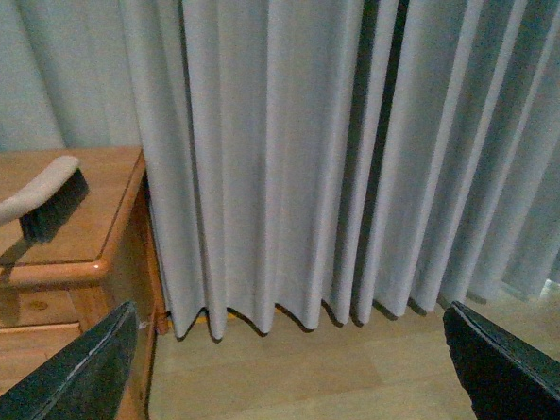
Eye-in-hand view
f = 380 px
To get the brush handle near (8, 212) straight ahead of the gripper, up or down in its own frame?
Down.
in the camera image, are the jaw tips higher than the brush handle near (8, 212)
No.
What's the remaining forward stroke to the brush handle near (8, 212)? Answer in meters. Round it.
Approx. 0.29 meters.
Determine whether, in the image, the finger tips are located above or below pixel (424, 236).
Below.
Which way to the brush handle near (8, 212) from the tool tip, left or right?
Left.
